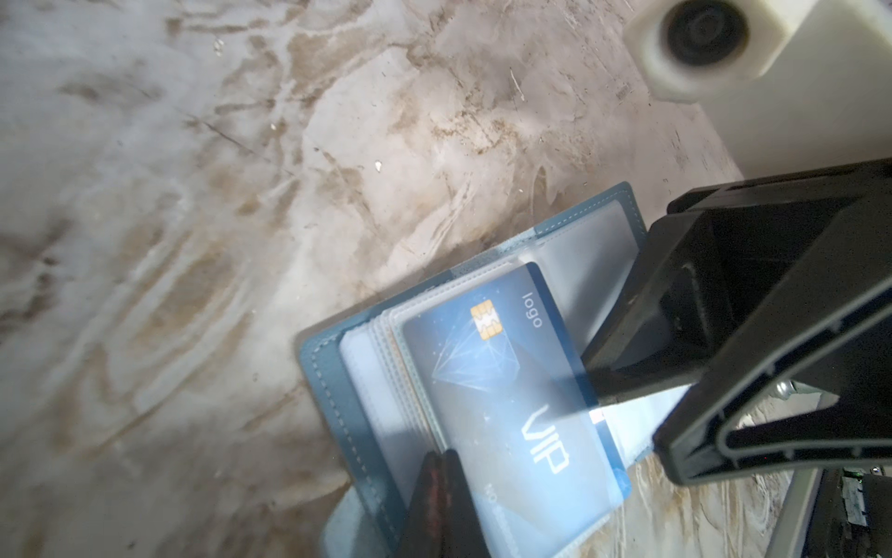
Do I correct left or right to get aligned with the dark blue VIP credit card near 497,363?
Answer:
right
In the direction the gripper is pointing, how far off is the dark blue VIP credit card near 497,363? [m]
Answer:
0.022 metres
